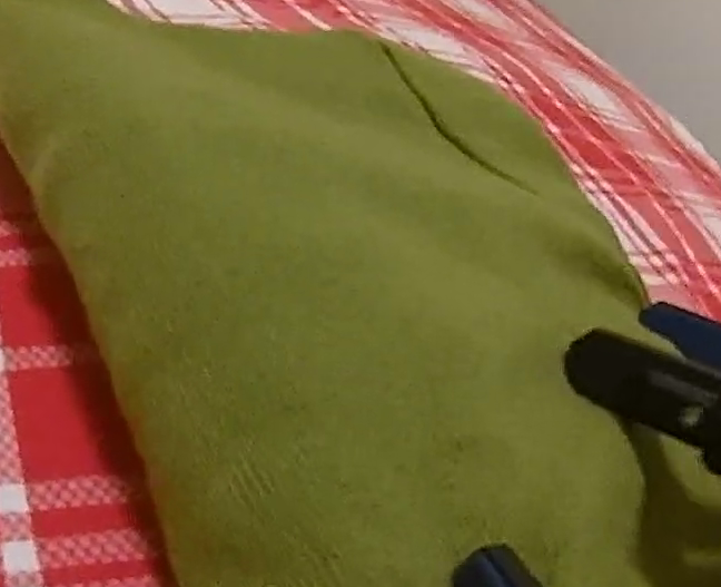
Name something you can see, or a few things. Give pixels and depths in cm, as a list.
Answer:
- green knitted garment [298,315]: 13.6 cm

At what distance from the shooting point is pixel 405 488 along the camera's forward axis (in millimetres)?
121

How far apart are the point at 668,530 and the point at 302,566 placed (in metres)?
0.107

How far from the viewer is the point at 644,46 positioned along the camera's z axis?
1511mm

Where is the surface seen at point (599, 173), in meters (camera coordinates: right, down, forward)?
(0.151, -0.075, 0.402)

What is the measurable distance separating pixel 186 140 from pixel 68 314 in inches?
2.14

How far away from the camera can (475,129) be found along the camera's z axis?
0.249m

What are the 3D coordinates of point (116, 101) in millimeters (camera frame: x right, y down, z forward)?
(-60, -50, 162)

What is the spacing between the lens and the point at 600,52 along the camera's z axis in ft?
5.362

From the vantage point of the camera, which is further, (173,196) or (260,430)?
(173,196)

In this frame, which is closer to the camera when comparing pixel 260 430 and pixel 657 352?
pixel 260 430

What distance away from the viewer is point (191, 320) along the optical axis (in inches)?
5.13

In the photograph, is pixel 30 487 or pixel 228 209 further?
pixel 228 209

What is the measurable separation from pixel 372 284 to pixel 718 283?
0.306m

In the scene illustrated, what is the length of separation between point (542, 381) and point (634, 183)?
0.995 feet

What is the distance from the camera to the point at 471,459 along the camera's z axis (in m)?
0.133

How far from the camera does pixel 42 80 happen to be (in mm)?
169

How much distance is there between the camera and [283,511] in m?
0.111
